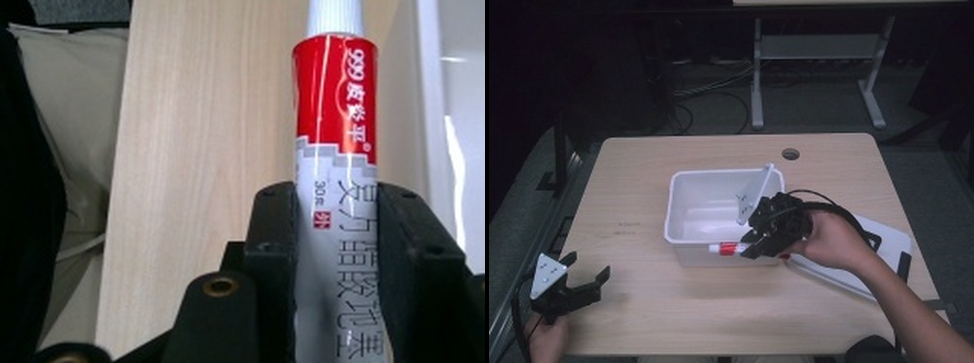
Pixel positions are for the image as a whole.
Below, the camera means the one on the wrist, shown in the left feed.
Let me check the distance from the table seen at x=198, y=96 to the point at x=66, y=52. Give it in cm. Roughly is fine. Just the number.
16

Let me check the distance from the point at x=206, y=116 to the point at x=228, y=196. Give it in cm. Roughly is fine. Just the number.
6

Let me check the distance from the point at x=419, y=84 to the point at x=424, y=132. Give it in cm. Roughly is fine. Just the number.
2

Let me check the distance from the point at x=93, y=154 to the point at x=376, y=317. Give it in cm. Roughly is fine. Just the number.
34

Has the point at x=93, y=154 got more than 70 cm of space between it and the camera?
No

Is the point at x=419, y=84 nearer to the camera than the point at x=228, y=196, or the other way round?
point at x=419, y=84

Please determine whether the table seen at x=198, y=96 is closer to the camera than the point at x=66, y=52.
Yes

